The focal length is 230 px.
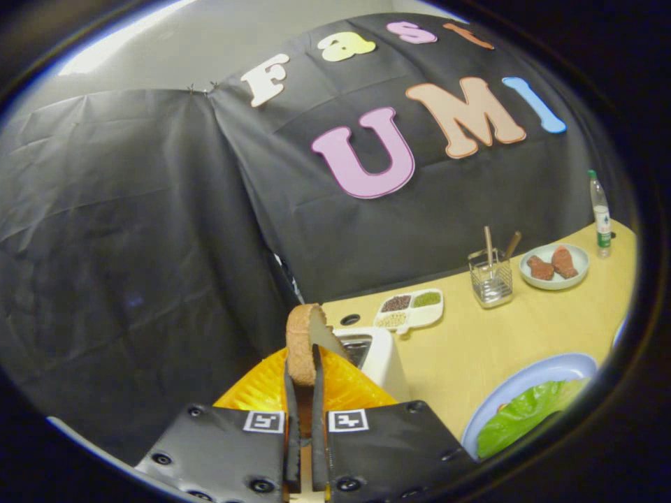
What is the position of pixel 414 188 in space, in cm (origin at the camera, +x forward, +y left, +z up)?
(68.8, -26.0, 23.4)

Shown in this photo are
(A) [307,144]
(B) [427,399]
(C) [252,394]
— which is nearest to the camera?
(C) [252,394]

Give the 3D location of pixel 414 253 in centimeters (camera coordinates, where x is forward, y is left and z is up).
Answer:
(73.6, -26.6, -0.7)

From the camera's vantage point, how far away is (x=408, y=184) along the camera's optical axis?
0.692m

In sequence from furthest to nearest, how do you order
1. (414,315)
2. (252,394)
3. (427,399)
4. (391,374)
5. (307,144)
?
(307,144) → (414,315) → (427,399) → (391,374) → (252,394)

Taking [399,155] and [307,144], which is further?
[307,144]

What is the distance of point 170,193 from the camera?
1.768 feet

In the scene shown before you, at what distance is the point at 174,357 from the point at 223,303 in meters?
0.242

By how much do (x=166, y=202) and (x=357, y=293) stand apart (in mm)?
727

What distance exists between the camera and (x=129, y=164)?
420mm

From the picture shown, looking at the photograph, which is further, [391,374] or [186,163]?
[186,163]

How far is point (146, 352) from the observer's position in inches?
13.97

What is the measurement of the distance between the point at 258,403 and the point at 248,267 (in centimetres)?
71.0

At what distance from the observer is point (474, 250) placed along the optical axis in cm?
66.2

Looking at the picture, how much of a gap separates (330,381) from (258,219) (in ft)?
2.747

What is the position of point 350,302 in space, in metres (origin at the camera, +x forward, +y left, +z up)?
(0.727, -0.051, -0.188)

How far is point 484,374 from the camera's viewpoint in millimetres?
236

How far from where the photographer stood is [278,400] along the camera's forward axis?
0.248 ft

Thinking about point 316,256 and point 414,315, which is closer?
point 414,315

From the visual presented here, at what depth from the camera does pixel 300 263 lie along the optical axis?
857 mm

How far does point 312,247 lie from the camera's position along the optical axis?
835 millimetres

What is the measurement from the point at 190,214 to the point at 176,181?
0.141 metres

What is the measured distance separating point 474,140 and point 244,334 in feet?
3.395
